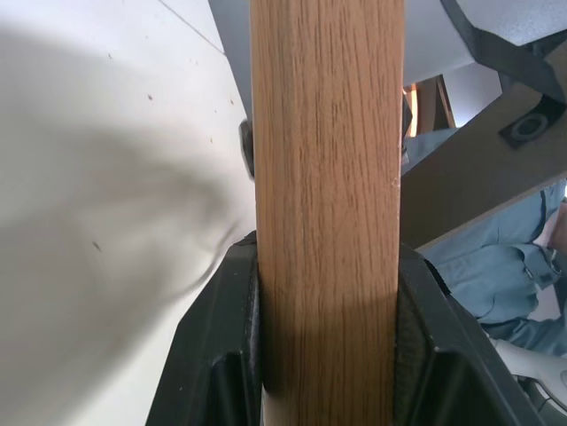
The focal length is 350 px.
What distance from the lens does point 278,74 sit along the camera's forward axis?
0.218 feet

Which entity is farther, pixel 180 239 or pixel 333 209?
pixel 180 239

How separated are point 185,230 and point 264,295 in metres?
0.244

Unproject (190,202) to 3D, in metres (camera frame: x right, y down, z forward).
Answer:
(-0.086, -0.011, 0.322)

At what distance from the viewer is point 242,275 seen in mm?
73

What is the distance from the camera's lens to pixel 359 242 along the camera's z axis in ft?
0.219

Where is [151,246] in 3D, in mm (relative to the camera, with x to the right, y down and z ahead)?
(-95, 23, 251)

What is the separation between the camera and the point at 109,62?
0.269 metres

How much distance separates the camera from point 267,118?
69 millimetres

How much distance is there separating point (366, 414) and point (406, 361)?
0.052ft

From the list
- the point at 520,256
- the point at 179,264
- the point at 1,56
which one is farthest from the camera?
the point at 520,256

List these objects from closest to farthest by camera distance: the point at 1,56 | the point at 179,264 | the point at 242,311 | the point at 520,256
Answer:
the point at 242,311 < the point at 1,56 < the point at 179,264 < the point at 520,256

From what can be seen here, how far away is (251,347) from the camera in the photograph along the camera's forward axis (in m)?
0.061

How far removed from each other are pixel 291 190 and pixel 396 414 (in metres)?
0.049

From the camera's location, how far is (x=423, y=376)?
0.058 meters

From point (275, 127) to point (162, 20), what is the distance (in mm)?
403

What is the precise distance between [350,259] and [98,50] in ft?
0.918

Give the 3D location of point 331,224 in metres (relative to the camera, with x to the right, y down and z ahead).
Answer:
(0.009, 0.002, 0.066)

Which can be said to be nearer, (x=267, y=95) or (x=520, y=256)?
(x=267, y=95)

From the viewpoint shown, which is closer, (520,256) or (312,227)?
(312,227)

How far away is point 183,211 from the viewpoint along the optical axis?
30.8 centimetres

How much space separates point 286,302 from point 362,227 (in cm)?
2.0

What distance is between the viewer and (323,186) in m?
0.067
